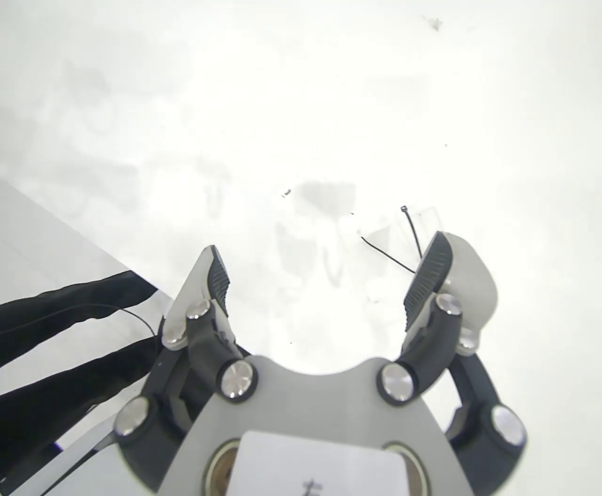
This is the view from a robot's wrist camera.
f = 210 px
Query: Depth estimate for the white counter at (235, 117), please.
Result: approximately 234 mm
Query: Point (150, 302) or point (152, 219): which one is farther away from the camera?
Result: point (150, 302)
Query: Estimate the distance that separates point (268, 280) and the white counter at (235, 117).
Result: approximately 193 mm
